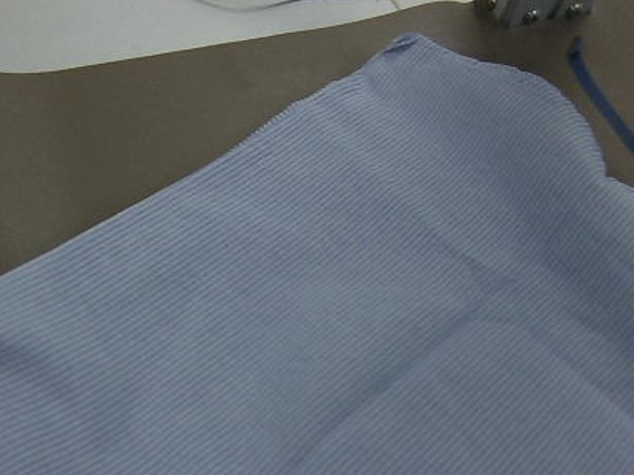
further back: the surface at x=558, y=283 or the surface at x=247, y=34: surface at x=247, y=34
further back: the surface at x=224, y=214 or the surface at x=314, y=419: surface at x=224, y=214
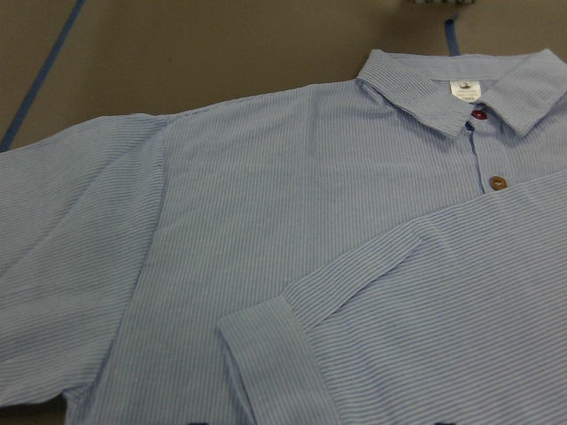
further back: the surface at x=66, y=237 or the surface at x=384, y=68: surface at x=384, y=68
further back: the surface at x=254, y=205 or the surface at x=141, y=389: surface at x=254, y=205
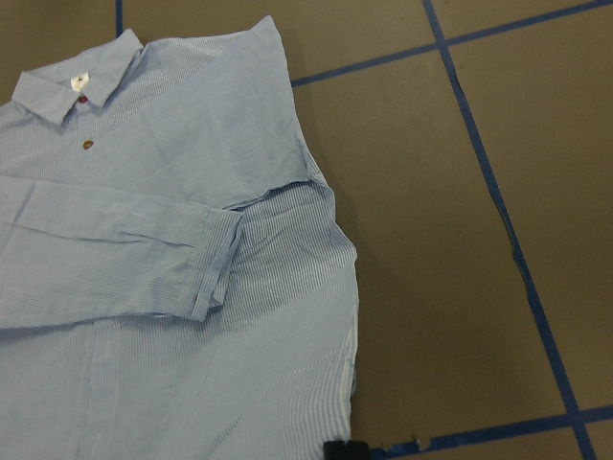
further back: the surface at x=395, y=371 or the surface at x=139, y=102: surface at x=139, y=102
